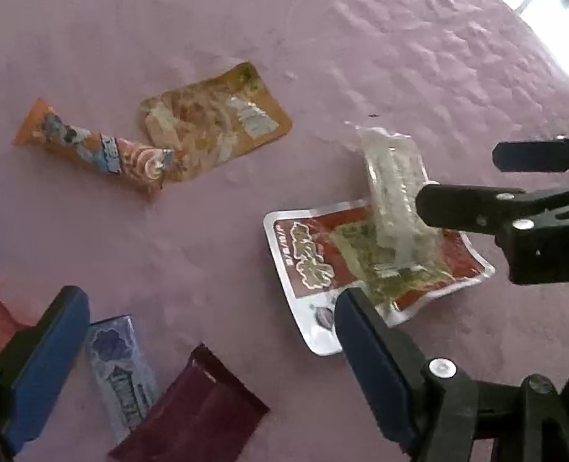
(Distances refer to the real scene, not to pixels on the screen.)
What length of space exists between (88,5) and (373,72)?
26.3cm

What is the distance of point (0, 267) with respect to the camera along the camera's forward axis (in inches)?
7.08

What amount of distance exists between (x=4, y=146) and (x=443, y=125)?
34.5 cm

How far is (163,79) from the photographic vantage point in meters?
0.252

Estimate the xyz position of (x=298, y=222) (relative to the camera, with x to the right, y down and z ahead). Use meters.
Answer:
(0.008, -0.005, 0.234)

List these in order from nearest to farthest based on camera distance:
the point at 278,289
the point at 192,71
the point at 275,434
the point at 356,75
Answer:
the point at 275,434 < the point at 278,289 < the point at 192,71 < the point at 356,75

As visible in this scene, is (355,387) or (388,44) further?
(388,44)

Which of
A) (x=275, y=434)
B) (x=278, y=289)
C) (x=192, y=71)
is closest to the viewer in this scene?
(x=275, y=434)

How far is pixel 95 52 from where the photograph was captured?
0.247m

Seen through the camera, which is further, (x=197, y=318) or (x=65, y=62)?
(x=65, y=62)

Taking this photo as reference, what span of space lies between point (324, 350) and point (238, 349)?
4.7 centimetres

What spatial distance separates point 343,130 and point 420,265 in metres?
0.111

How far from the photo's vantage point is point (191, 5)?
28.6cm

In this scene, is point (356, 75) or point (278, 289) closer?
point (278, 289)

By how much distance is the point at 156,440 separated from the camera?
0.148 meters

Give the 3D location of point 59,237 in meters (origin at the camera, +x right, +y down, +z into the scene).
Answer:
(-0.132, 0.006, 0.197)

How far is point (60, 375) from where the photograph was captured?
8.1 centimetres

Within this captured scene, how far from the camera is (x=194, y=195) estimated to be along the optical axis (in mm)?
227

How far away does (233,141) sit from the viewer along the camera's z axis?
0.245 metres

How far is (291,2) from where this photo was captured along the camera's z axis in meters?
0.314

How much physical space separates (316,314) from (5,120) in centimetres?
25.0

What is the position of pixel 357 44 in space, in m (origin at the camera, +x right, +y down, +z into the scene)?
(0.072, -0.164, 0.309)

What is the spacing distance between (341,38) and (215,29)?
0.372ft
